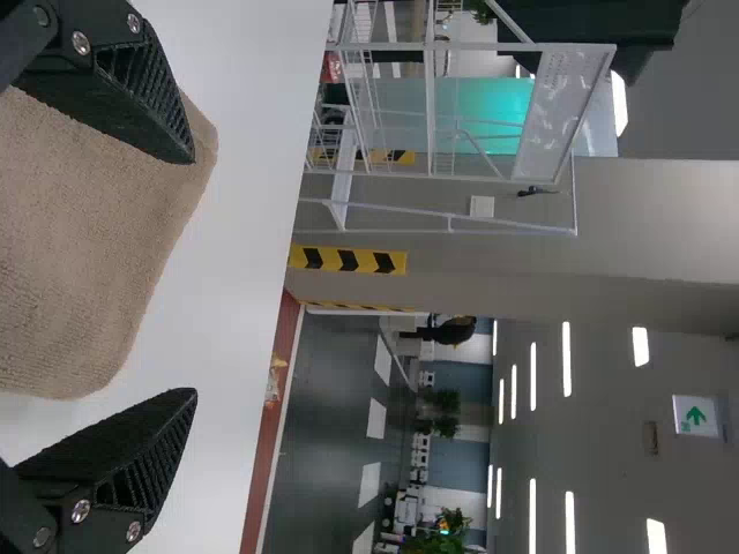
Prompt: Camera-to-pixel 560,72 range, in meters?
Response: Approx. 1.37 m.

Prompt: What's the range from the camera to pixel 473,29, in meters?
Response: Approx. 9.38 m.

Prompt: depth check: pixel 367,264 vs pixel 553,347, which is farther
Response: Pixel 553,347.

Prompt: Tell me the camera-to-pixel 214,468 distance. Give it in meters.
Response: Approx. 0.47 m.

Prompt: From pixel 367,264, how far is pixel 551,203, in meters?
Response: Approx. 0.98 m.

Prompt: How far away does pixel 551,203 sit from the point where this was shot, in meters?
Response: Approx. 2.29 m.

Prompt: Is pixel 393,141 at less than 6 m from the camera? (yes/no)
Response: Yes.

